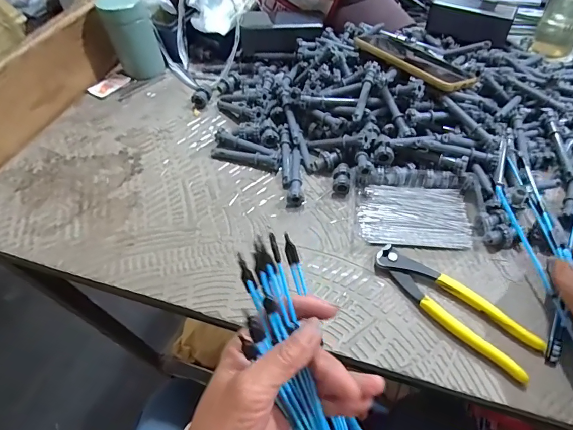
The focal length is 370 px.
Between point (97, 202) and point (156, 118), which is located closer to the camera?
point (97, 202)

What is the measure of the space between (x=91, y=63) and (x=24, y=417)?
0.977m

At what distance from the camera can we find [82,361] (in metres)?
1.130

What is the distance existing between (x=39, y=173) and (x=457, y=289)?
521 millimetres

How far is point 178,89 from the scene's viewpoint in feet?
1.962

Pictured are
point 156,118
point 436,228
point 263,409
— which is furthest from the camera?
point 156,118

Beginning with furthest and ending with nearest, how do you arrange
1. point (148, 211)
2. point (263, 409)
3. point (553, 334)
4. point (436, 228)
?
1. point (148, 211)
2. point (436, 228)
3. point (553, 334)
4. point (263, 409)

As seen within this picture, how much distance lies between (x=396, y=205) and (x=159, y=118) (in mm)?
363

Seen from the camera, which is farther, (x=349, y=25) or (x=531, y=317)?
(x=349, y=25)

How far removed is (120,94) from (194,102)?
13.0 centimetres

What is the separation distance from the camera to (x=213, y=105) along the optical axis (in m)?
0.567

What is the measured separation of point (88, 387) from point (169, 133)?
0.919m

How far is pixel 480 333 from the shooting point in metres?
0.334

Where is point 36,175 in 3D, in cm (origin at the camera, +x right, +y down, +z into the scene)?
(-31.6, -5.0, 50.3)

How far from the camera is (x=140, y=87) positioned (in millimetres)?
611

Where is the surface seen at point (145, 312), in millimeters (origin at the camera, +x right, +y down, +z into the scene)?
(-432, 302, 1193)

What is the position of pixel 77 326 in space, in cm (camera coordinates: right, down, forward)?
(-63.4, 34.1, 119.7)

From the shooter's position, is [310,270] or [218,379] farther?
[310,270]

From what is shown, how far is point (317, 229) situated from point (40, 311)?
3.905ft

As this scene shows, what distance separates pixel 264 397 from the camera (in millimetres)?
220

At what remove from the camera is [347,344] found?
341 millimetres

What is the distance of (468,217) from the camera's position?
40.9 cm

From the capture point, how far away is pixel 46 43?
52.4cm
